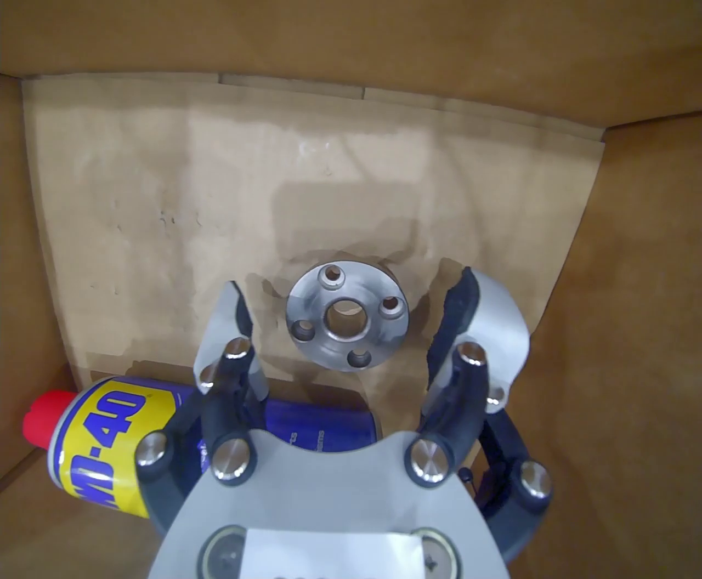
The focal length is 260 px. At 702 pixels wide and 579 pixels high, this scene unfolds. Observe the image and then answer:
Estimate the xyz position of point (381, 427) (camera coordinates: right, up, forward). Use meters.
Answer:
(0.024, -0.094, 0.163)

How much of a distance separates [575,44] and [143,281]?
0.198 meters

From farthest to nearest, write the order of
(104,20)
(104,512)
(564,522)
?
1. (104,512)
2. (564,522)
3. (104,20)

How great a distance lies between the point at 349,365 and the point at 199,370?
0.194 ft

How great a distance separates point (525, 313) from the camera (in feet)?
0.440

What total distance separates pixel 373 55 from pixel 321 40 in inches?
0.67

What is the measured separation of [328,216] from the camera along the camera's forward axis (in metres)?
0.125

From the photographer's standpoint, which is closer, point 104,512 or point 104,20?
point 104,20

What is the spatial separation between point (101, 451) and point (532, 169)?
23.0 centimetres

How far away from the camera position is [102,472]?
0.106m

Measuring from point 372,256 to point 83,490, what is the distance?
0.174 meters

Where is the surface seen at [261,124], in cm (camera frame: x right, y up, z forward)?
(-3.6, 6.9, 11.4)

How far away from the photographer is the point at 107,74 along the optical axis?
11.0cm

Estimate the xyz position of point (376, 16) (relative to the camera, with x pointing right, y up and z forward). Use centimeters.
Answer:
(0.8, 6.6, 6.2)

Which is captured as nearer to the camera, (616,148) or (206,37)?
(206,37)

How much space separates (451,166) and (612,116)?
0.206 ft

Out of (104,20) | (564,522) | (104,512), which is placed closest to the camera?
(104,20)

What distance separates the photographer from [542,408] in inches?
4.77

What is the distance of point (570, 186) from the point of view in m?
0.113

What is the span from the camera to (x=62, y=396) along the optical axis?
5.43 inches

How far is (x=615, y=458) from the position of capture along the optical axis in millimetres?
82

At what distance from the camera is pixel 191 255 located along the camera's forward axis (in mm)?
136

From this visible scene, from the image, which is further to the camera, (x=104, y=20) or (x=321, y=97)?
(x=321, y=97)
